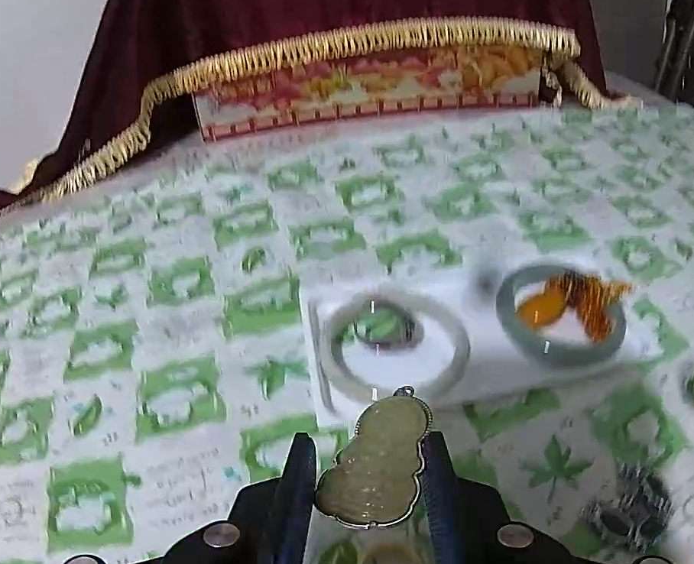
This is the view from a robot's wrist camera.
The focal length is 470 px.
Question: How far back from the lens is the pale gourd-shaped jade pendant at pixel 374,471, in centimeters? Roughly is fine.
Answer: 12 centimeters

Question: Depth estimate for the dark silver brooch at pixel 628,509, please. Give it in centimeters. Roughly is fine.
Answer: 14 centimeters

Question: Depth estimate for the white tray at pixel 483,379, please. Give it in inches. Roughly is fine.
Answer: 8 inches

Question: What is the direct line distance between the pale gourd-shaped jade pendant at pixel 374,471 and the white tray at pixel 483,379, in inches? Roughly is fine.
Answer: 4 inches

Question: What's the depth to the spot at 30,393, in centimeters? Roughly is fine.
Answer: 21 centimeters

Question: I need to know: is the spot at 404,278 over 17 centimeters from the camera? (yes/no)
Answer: Yes

